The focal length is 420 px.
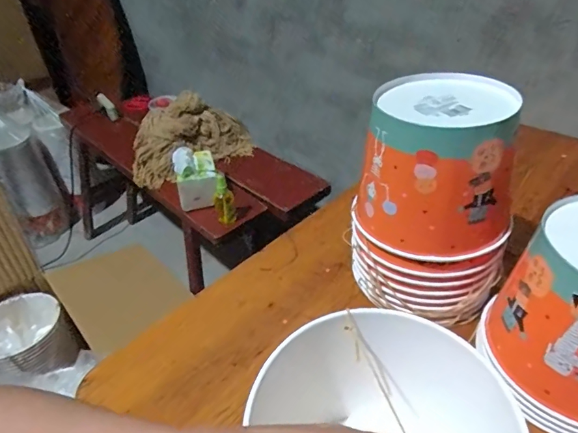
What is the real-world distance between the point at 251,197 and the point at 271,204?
0.055 m

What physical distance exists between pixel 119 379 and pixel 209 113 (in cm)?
87.7

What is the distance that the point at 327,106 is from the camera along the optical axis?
1204 millimetres

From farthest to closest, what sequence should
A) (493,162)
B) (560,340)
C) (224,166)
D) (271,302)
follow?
(224,166), (271,302), (493,162), (560,340)

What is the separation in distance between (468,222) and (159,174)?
88.9cm

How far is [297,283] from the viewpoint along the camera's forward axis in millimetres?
528

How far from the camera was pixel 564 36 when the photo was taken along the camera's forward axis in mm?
743

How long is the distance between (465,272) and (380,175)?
135mm

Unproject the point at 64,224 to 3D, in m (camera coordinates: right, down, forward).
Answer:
(-0.881, 0.032, 1.637)

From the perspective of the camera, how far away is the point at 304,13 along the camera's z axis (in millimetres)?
1093

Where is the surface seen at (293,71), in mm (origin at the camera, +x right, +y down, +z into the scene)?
(13, -429, 1232)

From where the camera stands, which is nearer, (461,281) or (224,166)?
(461,281)

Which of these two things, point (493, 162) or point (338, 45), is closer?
point (493, 162)

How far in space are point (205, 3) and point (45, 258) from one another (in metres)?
1.130

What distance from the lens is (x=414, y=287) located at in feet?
1.454

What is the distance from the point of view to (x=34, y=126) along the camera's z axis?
1425 millimetres

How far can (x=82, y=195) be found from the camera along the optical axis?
1625 mm

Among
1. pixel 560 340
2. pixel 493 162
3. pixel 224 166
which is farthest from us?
pixel 224 166

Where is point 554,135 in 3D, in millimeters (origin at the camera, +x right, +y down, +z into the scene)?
(480, -146, 752)

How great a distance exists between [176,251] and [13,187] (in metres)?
0.670

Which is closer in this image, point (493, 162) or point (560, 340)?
point (560, 340)

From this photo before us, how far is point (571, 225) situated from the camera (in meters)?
0.349

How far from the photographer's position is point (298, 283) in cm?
52.7
